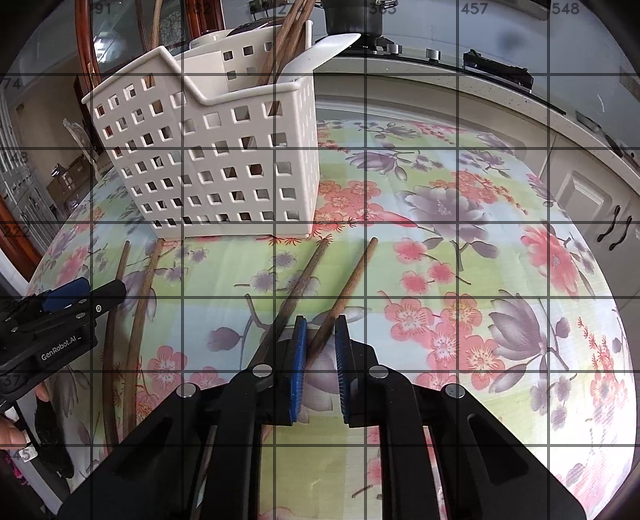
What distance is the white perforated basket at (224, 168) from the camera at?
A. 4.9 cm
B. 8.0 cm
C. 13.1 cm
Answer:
C. 13.1 cm
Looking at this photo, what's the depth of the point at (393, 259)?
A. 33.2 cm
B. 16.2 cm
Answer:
B. 16.2 cm
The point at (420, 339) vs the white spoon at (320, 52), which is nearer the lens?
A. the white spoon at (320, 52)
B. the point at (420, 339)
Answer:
A. the white spoon at (320, 52)
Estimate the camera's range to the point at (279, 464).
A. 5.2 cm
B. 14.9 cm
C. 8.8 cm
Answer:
C. 8.8 cm
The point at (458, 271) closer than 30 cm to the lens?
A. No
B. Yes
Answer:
B. Yes
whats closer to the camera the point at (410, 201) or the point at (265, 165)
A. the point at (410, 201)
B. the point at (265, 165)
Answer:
B. the point at (265, 165)
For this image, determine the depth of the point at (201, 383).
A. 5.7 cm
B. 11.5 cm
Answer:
B. 11.5 cm
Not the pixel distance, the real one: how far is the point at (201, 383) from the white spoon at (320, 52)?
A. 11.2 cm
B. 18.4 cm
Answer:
B. 18.4 cm
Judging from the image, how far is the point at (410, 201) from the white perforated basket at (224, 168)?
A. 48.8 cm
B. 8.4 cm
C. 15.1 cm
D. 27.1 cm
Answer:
C. 15.1 cm
